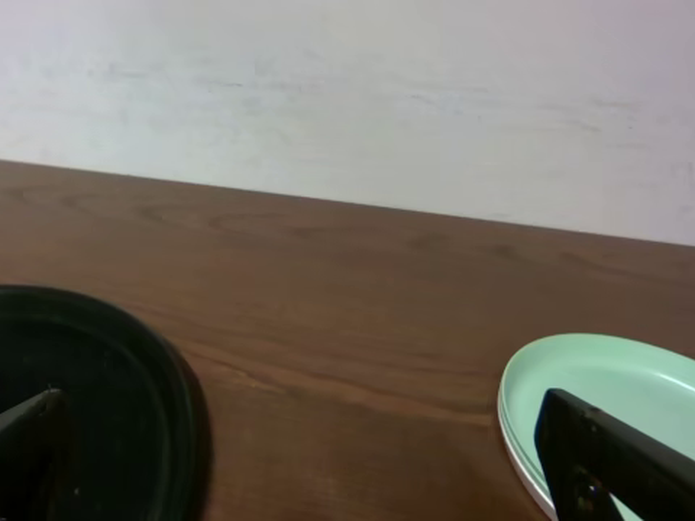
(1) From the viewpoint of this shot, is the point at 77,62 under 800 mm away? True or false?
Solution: True
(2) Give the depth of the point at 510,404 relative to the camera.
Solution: 316 mm
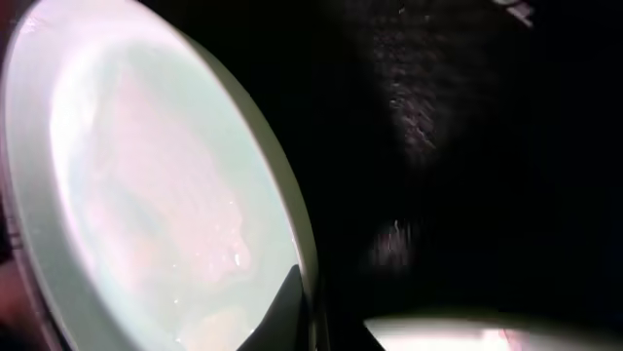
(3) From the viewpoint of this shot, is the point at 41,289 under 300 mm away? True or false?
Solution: True
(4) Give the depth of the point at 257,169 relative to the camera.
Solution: 103 mm
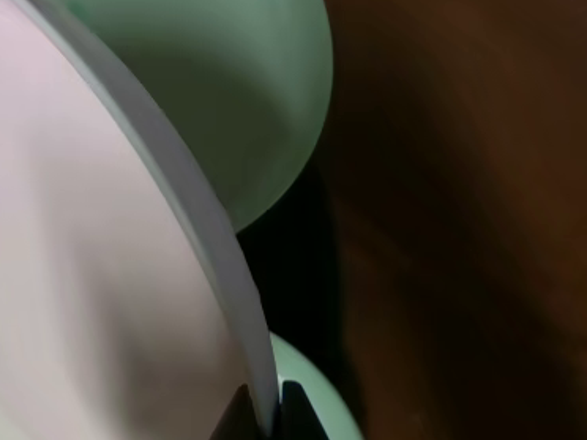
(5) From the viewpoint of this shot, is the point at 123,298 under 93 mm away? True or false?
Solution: False
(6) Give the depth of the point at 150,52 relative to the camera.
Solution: 254 mm
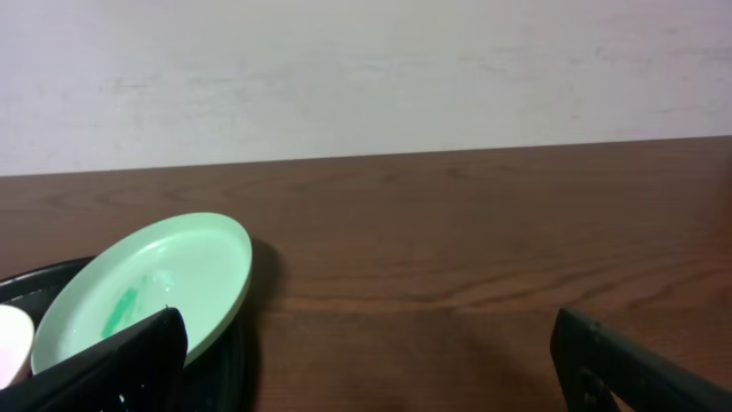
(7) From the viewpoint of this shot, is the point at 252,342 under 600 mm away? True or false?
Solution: True
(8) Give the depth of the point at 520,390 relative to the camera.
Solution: 251 mm
